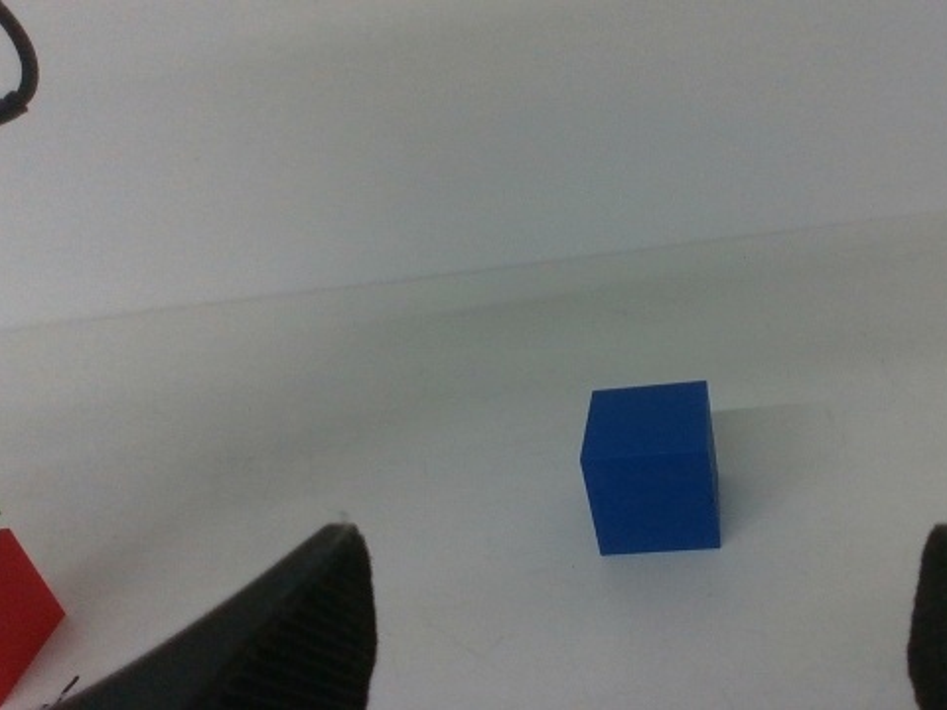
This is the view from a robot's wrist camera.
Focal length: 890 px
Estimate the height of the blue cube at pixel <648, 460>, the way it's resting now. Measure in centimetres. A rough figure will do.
6
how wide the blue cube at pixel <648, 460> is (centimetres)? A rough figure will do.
5
